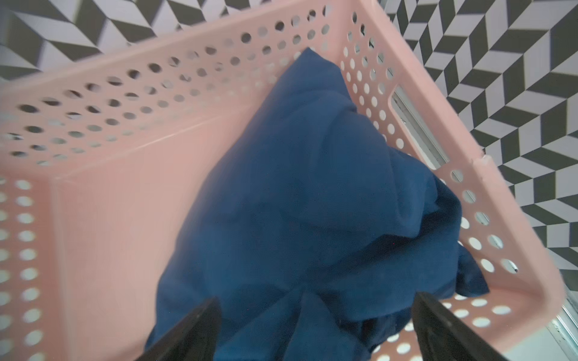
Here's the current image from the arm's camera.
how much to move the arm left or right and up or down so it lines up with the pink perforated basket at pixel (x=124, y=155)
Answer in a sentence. You point straight at the pink perforated basket at pixel (x=124, y=155) after moving 182 mm left and 19 mm up.
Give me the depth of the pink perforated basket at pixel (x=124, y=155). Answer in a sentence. From where the picture was taken, the pink perforated basket at pixel (x=124, y=155) is about 211 mm away.
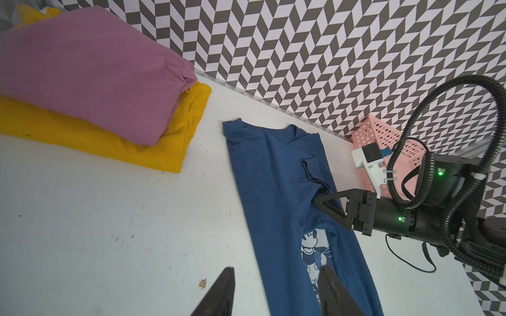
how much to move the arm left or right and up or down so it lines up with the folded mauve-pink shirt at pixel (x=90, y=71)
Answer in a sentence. You point straight at the folded mauve-pink shirt after moving 225 mm left and 87 mm up.
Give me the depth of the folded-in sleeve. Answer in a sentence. From where the picture was taken, the folded-in sleeve is about 422 mm away.
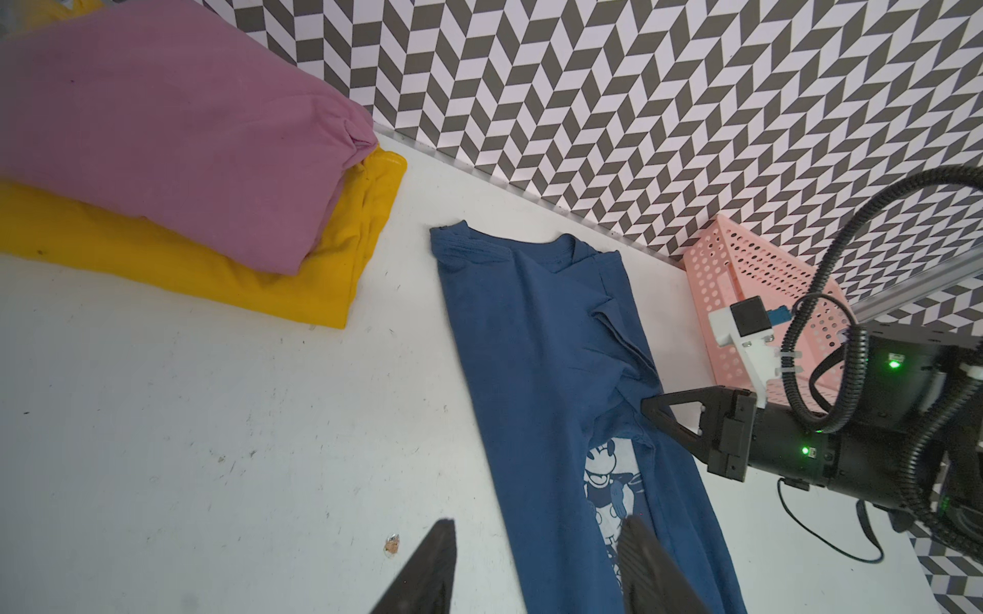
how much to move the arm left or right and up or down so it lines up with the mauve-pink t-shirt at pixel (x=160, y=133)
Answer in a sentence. You point straight at the mauve-pink t-shirt at pixel (x=160, y=133) after moving 224 mm left and 90 mm up.
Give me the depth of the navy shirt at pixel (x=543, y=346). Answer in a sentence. From where the picture was taken, the navy shirt at pixel (x=543, y=346) is about 358 mm away.
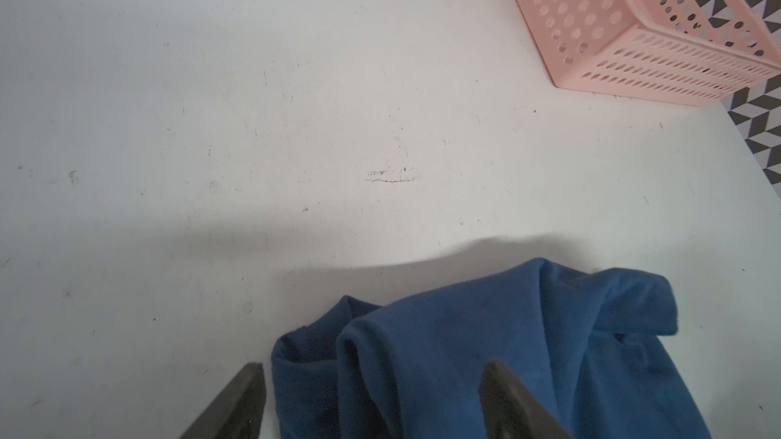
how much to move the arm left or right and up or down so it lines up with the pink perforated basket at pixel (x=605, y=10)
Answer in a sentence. You point straight at the pink perforated basket at pixel (x=605, y=10) after moving 220 mm right and 88 mm up.
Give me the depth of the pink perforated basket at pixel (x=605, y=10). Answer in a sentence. From where the picture was taken, the pink perforated basket at pixel (x=605, y=10) is about 276 mm away.
